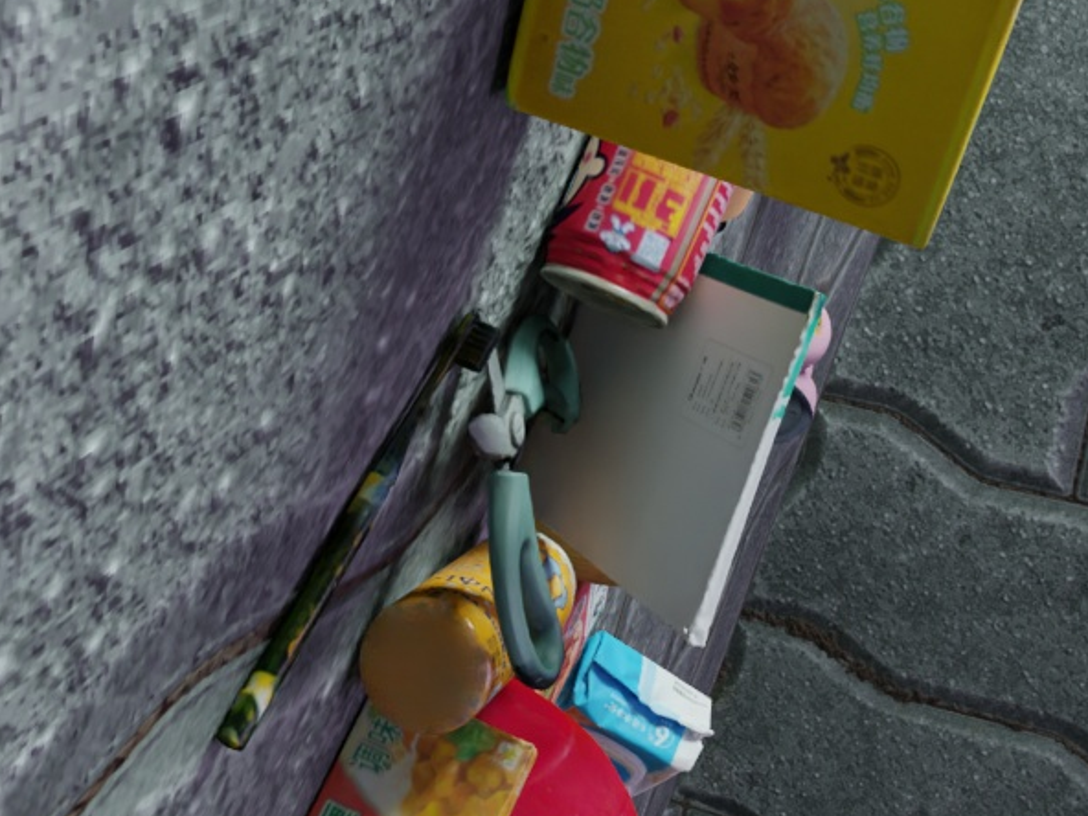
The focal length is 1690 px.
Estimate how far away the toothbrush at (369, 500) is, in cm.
60.9
